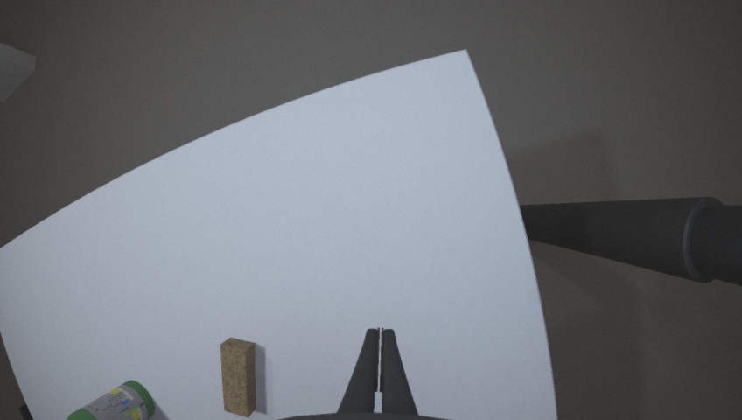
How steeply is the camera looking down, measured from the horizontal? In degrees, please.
84°
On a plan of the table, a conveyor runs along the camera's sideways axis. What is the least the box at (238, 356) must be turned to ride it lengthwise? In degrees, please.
85°
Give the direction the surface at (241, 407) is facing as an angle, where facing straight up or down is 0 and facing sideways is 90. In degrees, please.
1°
